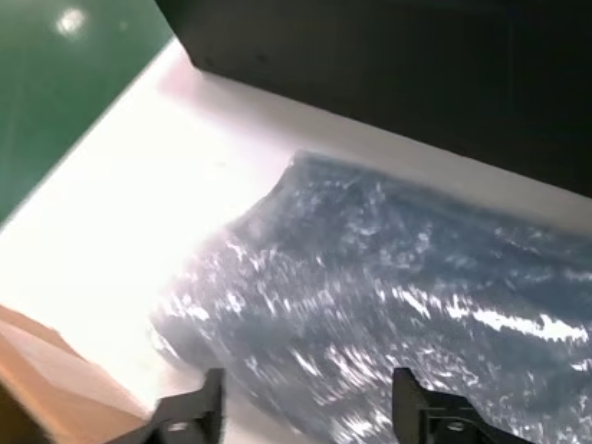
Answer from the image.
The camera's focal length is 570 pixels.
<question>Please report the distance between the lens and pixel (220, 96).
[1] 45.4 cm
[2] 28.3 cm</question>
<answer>[1] 45.4 cm</answer>
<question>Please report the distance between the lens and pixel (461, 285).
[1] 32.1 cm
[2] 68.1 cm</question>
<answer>[1] 32.1 cm</answer>
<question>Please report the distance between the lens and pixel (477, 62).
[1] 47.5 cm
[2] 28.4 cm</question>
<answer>[2] 28.4 cm</answer>
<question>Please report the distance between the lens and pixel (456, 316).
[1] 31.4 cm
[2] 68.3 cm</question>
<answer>[1] 31.4 cm</answer>
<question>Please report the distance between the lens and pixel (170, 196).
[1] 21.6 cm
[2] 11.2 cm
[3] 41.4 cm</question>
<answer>[3] 41.4 cm</answer>
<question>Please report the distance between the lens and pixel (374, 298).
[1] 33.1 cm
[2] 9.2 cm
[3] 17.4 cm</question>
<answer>[1] 33.1 cm</answer>
